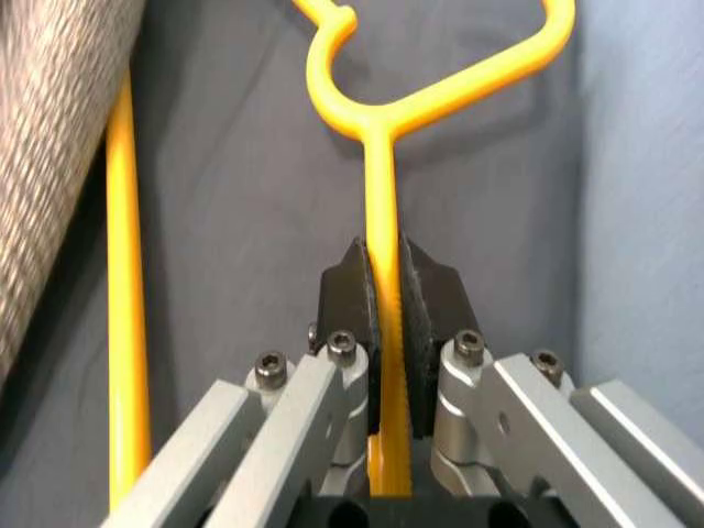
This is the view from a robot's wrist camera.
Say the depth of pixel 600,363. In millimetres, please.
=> 127 millimetres
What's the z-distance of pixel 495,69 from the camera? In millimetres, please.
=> 149 millimetres
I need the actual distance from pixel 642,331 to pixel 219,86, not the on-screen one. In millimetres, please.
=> 189 millimetres
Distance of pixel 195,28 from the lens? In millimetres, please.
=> 192 millimetres
